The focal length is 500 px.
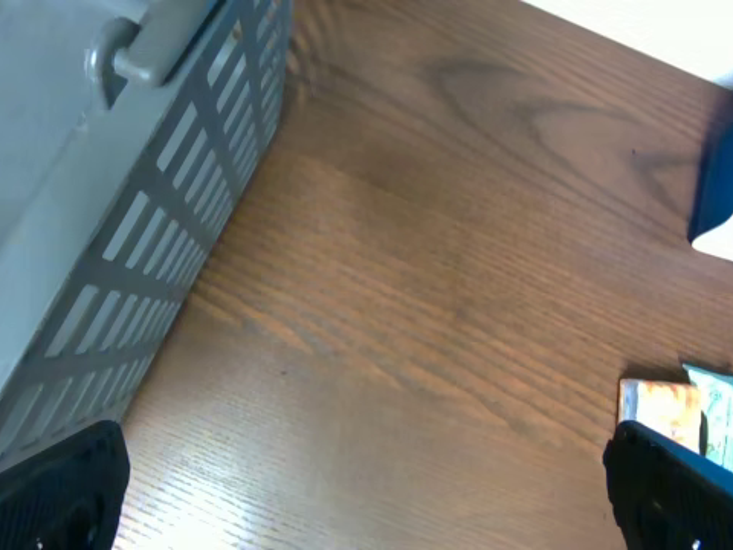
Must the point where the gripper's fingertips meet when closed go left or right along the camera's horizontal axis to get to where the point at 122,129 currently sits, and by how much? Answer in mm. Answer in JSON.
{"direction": "left", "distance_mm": 67}

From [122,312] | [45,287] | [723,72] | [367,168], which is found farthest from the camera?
[723,72]

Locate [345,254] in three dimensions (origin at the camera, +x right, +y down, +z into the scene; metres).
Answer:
(-0.016, -0.016, 0.390)

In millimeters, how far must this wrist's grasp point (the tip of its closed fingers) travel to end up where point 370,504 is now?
302

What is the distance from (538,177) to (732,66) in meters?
0.197

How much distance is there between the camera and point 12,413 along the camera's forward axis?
5.74 inches

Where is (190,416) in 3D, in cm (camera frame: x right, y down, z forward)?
(-12.9, 10.3, 36.1)

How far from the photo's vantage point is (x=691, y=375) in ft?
1.294

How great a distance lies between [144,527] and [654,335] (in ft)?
1.375

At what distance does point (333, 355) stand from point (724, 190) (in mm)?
334

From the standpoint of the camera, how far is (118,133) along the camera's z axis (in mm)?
139

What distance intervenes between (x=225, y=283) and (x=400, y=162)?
0.556ft

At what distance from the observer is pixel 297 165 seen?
39.6 cm

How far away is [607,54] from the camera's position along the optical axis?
1.441 feet

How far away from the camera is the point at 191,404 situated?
1.188 ft

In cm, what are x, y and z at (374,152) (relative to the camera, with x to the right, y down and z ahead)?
(0.7, -10.0, 40.4)

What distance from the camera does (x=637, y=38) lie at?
17.04 inches

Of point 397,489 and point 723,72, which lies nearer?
point 397,489

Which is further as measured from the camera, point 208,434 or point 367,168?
point 367,168

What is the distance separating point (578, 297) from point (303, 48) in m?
0.305

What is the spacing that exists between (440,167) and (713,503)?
363 millimetres

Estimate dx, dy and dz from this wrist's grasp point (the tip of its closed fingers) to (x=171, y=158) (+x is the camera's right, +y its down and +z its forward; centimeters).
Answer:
(-6.9, -7.6, 8.2)

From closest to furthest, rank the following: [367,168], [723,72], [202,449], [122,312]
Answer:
[122,312], [202,449], [367,168], [723,72]

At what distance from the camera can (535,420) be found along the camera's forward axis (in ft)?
1.267

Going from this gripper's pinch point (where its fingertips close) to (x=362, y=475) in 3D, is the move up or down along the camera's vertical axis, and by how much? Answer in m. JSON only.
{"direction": "down", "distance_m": 0.115}

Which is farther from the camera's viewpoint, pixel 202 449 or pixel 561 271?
pixel 561 271

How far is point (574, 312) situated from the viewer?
1.320 feet
